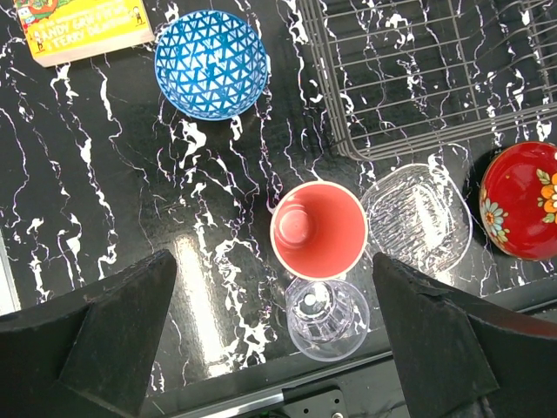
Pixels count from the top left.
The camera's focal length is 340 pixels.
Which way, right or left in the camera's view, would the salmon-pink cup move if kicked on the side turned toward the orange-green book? right
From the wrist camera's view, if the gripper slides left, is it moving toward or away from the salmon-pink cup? away from
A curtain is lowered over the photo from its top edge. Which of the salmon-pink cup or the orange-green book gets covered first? the orange-green book
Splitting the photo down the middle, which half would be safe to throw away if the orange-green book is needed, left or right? right
